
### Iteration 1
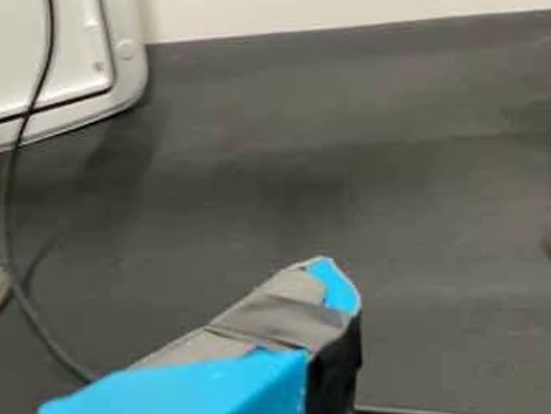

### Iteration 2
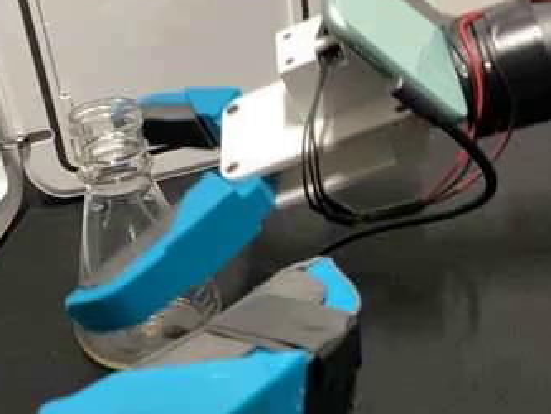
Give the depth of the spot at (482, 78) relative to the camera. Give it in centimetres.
32.2 centimeters
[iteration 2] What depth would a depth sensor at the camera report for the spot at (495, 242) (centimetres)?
45.9 centimeters
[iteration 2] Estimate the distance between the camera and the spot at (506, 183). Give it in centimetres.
52.5 centimeters
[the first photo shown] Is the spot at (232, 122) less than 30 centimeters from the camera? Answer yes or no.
no
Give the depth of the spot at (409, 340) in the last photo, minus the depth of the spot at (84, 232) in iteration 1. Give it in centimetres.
-8.4 centimeters
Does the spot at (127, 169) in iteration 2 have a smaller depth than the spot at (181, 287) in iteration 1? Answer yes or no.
yes
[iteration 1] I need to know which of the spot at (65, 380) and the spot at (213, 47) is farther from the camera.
the spot at (213, 47)
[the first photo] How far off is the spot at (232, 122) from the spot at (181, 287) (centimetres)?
22.7 centimeters
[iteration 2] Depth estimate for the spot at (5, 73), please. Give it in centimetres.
52.0 centimeters
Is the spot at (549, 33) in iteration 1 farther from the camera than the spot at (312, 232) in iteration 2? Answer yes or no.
yes
